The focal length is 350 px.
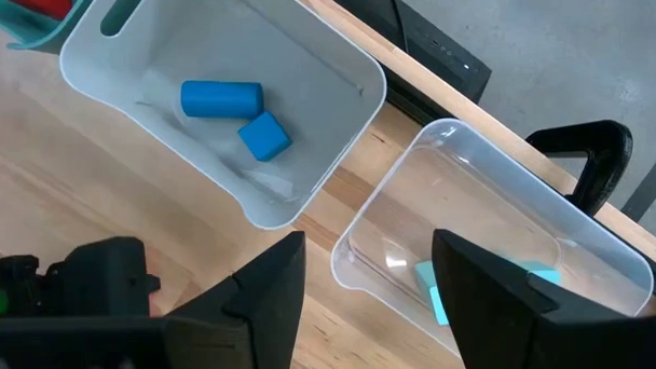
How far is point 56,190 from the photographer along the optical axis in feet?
1.084

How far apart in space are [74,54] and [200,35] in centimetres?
10.4

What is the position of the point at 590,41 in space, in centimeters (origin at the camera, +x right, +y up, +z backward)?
(85.6, 46.6, -110.1)

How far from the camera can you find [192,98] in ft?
0.948

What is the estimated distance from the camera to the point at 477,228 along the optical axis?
12.51 inches

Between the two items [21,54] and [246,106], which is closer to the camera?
[246,106]

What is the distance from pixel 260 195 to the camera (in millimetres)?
315

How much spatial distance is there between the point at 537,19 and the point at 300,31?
115.7 cm

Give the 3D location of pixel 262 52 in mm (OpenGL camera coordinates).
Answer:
(-58, 119, -316)

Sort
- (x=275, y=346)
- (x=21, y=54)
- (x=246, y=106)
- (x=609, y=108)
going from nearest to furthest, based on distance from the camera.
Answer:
1. (x=275, y=346)
2. (x=246, y=106)
3. (x=21, y=54)
4. (x=609, y=108)

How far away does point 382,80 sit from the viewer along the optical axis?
238mm

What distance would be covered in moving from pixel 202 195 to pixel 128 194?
0.068 m

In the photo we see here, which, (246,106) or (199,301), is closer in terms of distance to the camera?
(199,301)

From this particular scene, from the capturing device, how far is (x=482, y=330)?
74 mm

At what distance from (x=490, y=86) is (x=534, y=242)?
0.948 metres

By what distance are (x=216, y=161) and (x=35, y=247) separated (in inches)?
7.58

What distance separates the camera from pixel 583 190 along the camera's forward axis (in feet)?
0.929

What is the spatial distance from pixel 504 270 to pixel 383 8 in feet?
2.235

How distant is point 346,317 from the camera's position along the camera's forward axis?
32.7cm

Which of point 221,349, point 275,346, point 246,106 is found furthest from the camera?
point 246,106

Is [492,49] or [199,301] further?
[492,49]

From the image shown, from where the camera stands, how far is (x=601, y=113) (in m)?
1.105

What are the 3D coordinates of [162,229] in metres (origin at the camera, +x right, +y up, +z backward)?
(-0.153, -0.042, -0.329)
